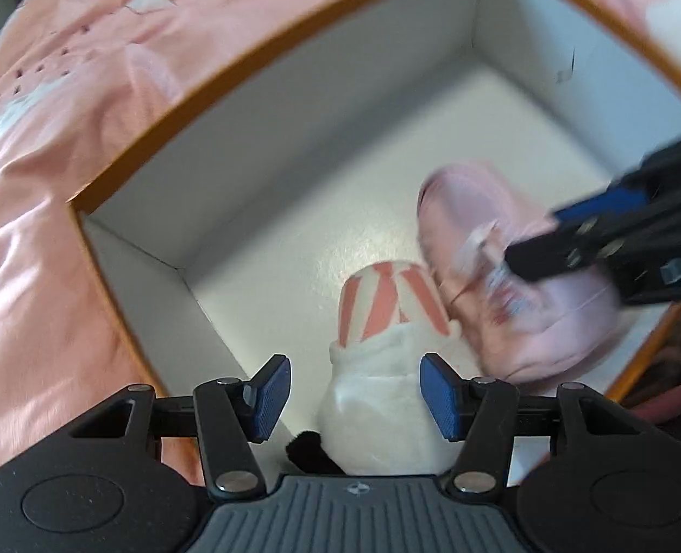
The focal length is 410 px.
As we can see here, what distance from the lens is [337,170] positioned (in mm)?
276

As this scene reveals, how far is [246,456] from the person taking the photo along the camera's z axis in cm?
7.0

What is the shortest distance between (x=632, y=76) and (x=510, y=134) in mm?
108

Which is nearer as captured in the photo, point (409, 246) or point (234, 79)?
point (234, 79)

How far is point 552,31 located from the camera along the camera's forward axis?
0.717 feet

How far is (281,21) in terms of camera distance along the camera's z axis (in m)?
0.274

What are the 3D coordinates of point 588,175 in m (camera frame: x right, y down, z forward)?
(0.188, -0.077, 0.265)

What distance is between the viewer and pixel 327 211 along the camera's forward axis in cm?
26.9

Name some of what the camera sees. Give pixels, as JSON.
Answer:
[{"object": "pink patterned bedspread", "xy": [83, 121]}, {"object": "pink zip pouch", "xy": [464, 220]}]

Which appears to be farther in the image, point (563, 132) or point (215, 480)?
point (563, 132)

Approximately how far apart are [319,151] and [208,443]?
0.238 m

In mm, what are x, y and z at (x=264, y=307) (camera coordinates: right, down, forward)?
(-47, 20, 256)

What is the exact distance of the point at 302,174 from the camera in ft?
0.905

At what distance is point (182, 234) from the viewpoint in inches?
9.73

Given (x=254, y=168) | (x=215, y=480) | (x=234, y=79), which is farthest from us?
(x=254, y=168)

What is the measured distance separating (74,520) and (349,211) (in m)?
0.242

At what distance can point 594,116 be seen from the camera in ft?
0.794
